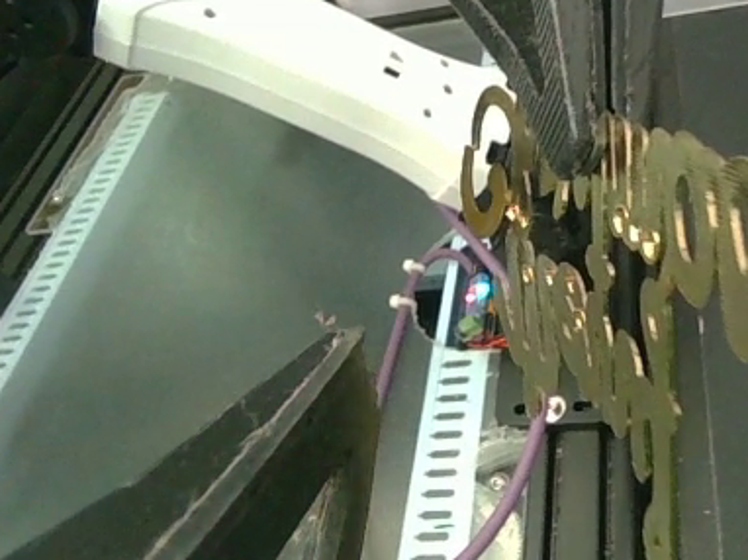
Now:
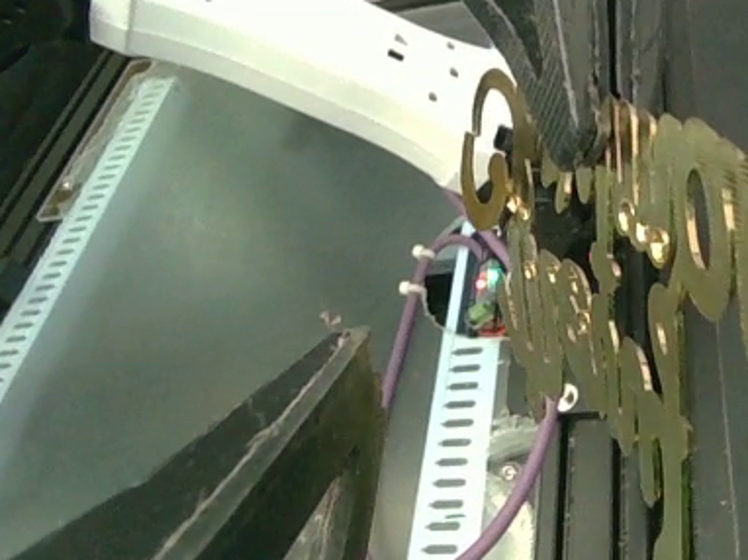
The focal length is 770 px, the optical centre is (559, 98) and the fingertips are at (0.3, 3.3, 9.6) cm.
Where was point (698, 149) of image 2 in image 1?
[685, 158]
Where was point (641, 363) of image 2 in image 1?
[633, 353]
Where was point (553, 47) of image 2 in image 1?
[554, 67]
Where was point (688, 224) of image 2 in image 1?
[676, 223]
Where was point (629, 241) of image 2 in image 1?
[623, 242]
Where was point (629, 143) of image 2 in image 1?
[623, 154]
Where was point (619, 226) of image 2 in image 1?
[614, 228]
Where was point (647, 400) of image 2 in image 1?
[639, 385]
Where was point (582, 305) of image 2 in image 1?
[578, 304]
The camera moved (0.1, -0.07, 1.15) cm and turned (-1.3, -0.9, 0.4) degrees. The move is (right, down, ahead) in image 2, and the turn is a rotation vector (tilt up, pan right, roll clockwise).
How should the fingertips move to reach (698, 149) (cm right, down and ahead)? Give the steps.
In image 1: (685, 158)
Lens distortion: too large to triangulate
Depth ≈ 8.3 cm
Right of the camera = (x − centre x) × depth / focal length = (698 − 559) × 8.3 / 770 = 1.5 cm
Down from the camera = (y − centre y) × depth / focal length = (149 − 98) × 8.3 / 770 = 0.5 cm
Offset = (right, down, depth) − fingertips = (1.5, 0.5, 8.3) − (0.3, 3.3, 9.6) = (1.2, -2.8, -1.3) cm
Between the fingers? no
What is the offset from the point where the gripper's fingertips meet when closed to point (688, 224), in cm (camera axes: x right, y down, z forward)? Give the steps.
In image 1: (676, 223)
Lens distortion: small
Corrected for the turn = (676, 223) rotated by (1.3, 0.9, -0.4) degrees = (689, 205)
Disparity in y = 205 − 224 = -19 px
Pixels from centre = 205 − 98 = 107 px
Depth = (focal length × move down − pixels from centre × move ahead) / disparity = (770 × (-0.07) − 107 × 1.15) / (-19) = (-53.9 − 123.05) / (-19) = -176.95 / (-19) = 9.3 cm
Right of the camera = (x − centre x) × depth / focal length = (688 − 559) × 9.3 / 770 = 1.6 cm
Down from the camera = (y − centre y) × depth / focal length = (224 − 98) × 9.3 / 770 = 1.5 cm
Offset = (right, down, depth) − fingertips = (1.6, 1.5, 9.3) − (0.3, 3.3, 9.6) = (1.3, -1.8, -0.3) cm
Between the fingers? maybe
